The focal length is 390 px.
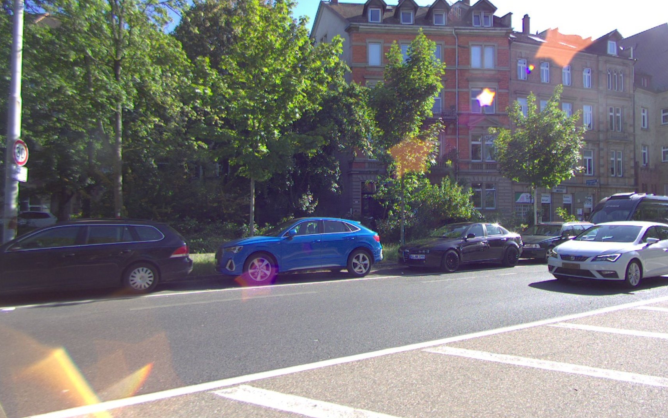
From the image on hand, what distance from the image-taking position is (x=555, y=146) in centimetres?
1772

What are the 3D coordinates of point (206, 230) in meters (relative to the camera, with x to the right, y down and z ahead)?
(-4.90, 0.80, 15.18)

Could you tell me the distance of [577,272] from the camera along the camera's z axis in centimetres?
923

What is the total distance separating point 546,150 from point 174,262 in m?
15.9

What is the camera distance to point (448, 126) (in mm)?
30913

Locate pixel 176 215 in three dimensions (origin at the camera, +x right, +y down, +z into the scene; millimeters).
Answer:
(-6410, 266, 16121)

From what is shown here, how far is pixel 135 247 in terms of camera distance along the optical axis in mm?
8083

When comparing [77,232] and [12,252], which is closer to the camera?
[12,252]

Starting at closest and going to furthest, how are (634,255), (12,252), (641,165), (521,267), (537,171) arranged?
1. (12,252)
2. (634,255)
3. (521,267)
4. (537,171)
5. (641,165)

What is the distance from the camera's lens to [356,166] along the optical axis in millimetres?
31062

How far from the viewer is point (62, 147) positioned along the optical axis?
14.8 meters

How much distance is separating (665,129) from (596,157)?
9.03m

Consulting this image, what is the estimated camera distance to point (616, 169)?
114 feet

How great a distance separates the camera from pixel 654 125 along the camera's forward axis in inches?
1437

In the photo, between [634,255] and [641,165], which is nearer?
[634,255]

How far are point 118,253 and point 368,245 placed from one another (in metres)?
5.87

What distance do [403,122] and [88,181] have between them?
41.9 ft

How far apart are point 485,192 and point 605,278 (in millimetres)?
25287

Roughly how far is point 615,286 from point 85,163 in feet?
59.4

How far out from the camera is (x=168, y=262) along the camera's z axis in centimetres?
845

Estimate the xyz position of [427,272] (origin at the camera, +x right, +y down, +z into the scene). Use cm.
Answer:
(240, 156, 981)

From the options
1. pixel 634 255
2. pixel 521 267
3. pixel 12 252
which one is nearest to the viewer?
pixel 12 252
